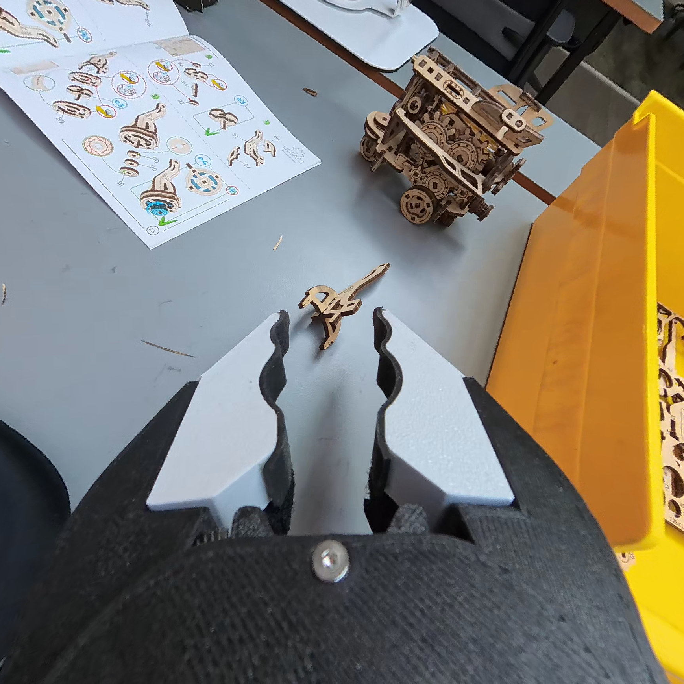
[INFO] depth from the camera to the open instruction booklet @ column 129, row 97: 19.9 centimetres
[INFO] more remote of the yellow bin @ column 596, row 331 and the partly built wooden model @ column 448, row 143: The partly built wooden model
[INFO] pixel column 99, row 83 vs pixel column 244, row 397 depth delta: 10.8 centimetres
